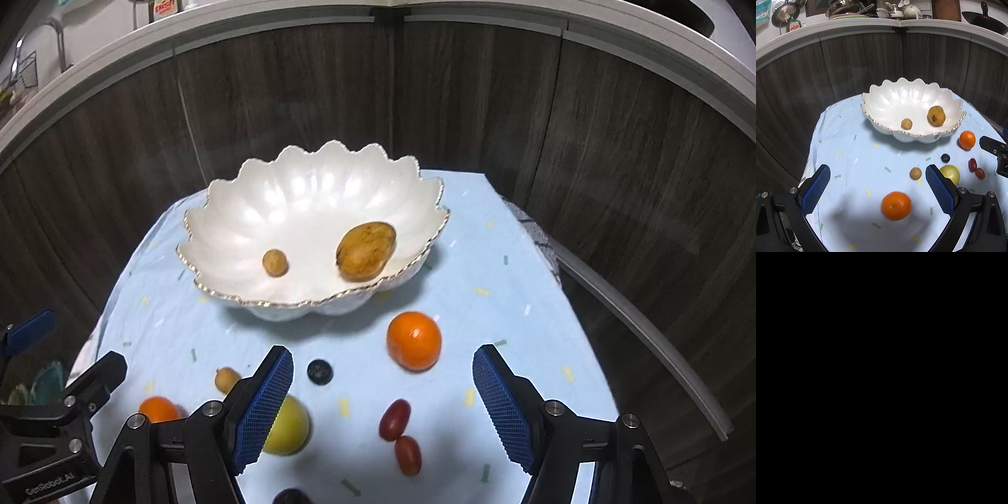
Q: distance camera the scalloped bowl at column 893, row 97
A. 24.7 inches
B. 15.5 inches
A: B
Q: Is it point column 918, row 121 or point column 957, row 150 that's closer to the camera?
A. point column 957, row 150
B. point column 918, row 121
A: A
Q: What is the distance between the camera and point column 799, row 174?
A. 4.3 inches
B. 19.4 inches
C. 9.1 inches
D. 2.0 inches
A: B
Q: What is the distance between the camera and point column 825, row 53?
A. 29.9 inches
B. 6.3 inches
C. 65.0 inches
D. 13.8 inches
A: D
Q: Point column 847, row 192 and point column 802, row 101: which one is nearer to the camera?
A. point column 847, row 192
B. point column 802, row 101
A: A
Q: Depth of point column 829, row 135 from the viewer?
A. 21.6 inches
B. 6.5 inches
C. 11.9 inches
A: C
